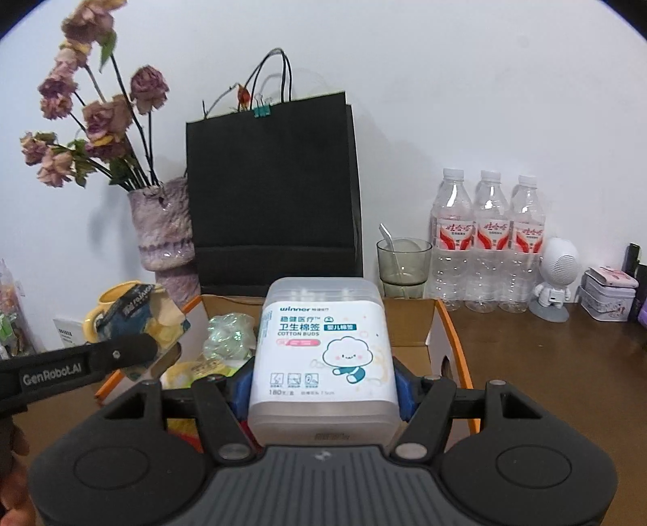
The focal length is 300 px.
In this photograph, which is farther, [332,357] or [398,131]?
[398,131]

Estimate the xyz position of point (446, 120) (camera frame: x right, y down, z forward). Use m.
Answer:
(0.191, -0.268, 0.389)

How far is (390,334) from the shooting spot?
0.384m

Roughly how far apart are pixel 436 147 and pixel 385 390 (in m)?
0.433

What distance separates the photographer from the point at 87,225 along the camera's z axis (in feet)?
2.080

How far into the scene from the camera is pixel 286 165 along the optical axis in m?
0.370

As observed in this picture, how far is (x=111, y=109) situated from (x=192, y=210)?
0.212 m

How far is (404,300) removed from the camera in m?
0.360

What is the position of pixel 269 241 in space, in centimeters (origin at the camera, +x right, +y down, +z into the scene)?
(-7.9, -7.1, 41.9)

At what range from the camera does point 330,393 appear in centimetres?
10.4

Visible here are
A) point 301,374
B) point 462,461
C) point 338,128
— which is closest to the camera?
point 462,461

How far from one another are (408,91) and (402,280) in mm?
303

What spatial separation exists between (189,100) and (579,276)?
0.831 meters

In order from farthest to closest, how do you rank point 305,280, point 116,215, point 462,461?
point 116,215, point 305,280, point 462,461

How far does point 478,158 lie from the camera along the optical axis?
15.83 inches

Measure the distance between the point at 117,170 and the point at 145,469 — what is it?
0.547 metres

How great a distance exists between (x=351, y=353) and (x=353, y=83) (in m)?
0.453

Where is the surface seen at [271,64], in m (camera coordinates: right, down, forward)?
(-0.090, -0.386, 0.400)

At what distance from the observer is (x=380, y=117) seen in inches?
16.20

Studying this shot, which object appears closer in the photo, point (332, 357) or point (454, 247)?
point (332, 357)

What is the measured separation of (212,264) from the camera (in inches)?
17.75

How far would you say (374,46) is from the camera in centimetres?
35.7

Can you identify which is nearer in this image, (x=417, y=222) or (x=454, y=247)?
(x=454, y=247)
